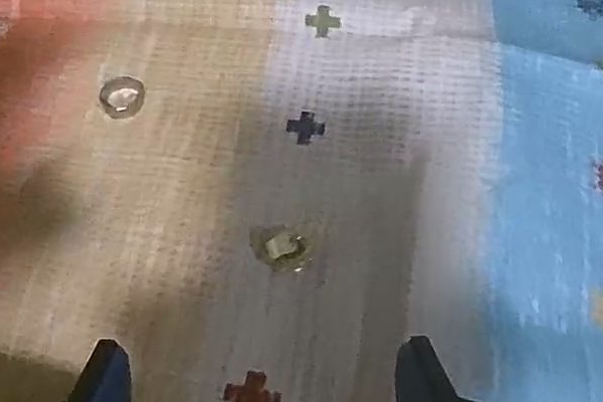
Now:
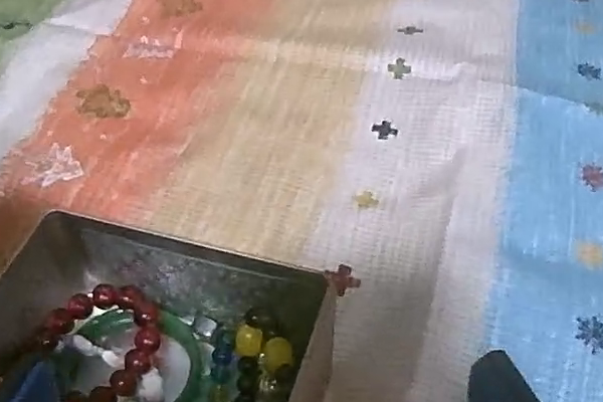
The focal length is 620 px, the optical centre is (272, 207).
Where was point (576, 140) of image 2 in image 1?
[585, 123]
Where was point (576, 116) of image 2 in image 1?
[584, 84]
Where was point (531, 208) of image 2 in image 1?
[528, 246]
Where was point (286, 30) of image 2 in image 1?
out of view
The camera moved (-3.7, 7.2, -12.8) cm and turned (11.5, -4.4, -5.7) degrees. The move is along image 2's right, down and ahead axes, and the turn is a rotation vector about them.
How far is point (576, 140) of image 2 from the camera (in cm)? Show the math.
Same point in image 1: (585, 123)
Lens distortion: too large to triangulate
Estimated depth ≈ 37.4 cm
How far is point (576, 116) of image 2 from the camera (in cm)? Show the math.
Same point in image 1: (584, 84)
Lens distortion: too large to triangulate
Estimated depth ≈ 38.4 cm
